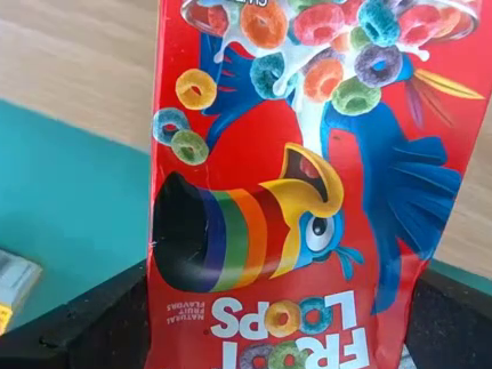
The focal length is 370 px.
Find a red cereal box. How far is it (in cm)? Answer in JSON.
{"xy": [322, 95], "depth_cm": 7.9}
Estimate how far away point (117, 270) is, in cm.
25.8
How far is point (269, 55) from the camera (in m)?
0.08
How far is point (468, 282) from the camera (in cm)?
22.2
